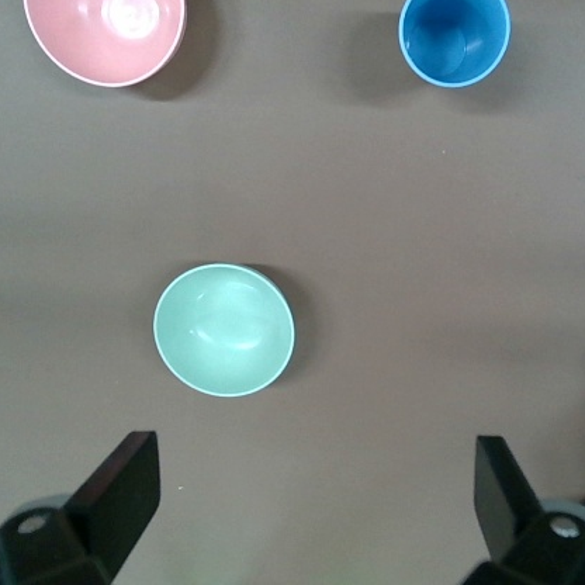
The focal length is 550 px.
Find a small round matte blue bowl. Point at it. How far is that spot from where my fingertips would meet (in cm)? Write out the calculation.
Where the fingertips would meet: pixel (322, 447), depth ≈ 16.4 cm
Small round matte blue bowl: pixel (224, 325), depth ≈ 56.1 cm
Ahead = object depth - fingertip depth = 56.1 - 16.4 = 39.7 cm
Right of the fingertips ≈ -12.7 cm
Down from the fingertips ≈ 1.8 cm
Straight-line distance = sqrt(ahead^2 + right^2 + down^2) = sqrt(39.7^2 + (-12.7)^2 + 1.8^2) = 41.7 cm
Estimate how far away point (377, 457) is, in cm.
60.7
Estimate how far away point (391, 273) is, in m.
0.558
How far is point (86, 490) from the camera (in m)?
0.119
